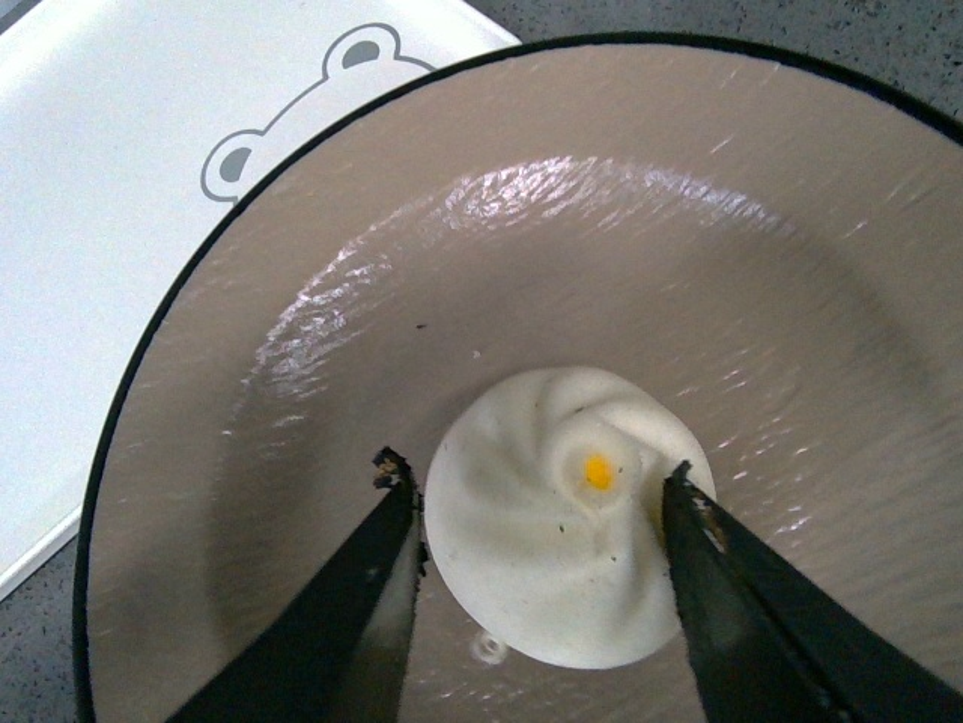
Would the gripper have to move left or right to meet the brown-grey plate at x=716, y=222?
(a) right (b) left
a
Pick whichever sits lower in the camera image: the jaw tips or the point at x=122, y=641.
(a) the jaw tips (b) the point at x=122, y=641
b
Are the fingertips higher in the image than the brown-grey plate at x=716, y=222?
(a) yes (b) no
b
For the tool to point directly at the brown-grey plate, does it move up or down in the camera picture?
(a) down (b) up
b
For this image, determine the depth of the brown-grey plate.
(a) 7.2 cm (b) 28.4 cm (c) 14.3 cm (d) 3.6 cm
c
